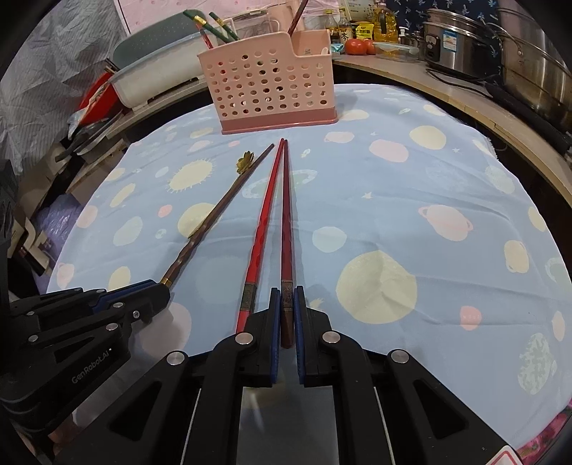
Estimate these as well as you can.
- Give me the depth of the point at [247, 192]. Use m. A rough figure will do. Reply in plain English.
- In this image, the depth of the point at [247, 192] is roughly 0.21 m.
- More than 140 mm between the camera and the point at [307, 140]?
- Yes.
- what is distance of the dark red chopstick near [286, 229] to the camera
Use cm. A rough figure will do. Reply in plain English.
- The dark red chopstick near [286, 229] appears at a camera distance of 17 cm.
